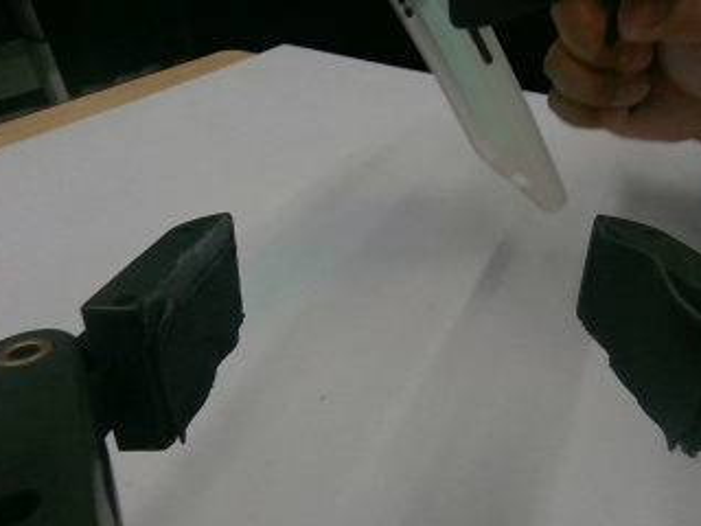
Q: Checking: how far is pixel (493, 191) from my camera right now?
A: Roughly 34.5 centimetres.
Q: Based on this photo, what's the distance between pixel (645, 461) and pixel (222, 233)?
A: Roughly 18.8 centimetres.
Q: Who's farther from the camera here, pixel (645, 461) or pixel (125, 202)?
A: Pixel (125, 202).
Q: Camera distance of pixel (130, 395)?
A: Roughly 7.5 centimetres.
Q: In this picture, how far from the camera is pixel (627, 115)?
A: Roughly 23.3 centimetres.
